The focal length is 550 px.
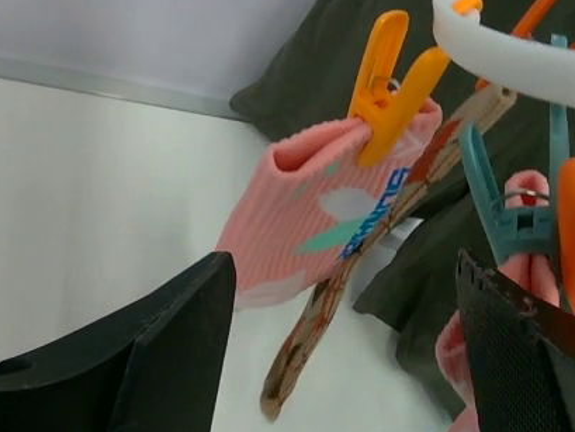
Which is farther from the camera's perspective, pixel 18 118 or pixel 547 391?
pixel 18 118

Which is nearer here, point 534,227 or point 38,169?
point 534,227

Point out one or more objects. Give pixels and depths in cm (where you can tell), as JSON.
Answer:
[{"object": "orange peg", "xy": [384, 90]}, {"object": "teal peg", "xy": [512, 220], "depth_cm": 12.8}]

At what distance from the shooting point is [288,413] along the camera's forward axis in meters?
0.504

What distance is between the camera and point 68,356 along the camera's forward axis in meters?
0.081

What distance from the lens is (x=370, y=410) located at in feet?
1.748

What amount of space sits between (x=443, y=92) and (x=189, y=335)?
340mm

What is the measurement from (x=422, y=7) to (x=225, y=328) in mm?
322

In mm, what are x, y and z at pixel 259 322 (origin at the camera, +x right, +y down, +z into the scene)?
(-26, 100, 529)

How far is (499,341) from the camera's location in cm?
10.1

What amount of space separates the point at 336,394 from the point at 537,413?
46.8 centimetres

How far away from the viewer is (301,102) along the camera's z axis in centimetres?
53.6

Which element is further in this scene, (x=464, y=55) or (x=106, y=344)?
(x=464, y=55)

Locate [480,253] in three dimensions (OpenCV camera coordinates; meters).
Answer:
(0.169, 0.033, 0.471)

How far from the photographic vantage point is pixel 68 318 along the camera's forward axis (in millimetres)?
471

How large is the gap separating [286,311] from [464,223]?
0.644 ft

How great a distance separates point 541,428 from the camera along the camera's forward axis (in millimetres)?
80

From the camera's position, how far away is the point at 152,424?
0.092m
